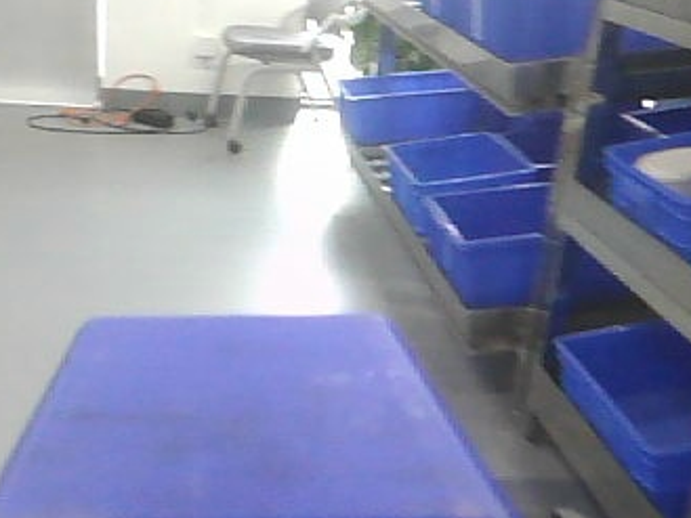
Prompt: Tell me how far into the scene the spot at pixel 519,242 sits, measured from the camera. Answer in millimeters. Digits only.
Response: 2260

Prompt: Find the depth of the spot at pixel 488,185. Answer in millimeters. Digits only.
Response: 2612

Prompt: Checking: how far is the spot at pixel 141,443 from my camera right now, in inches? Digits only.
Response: 3.3

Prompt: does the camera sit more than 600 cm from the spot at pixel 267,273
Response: no

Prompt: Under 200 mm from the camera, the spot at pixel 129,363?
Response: yes

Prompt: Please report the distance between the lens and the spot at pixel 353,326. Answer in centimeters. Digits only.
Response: 11.0

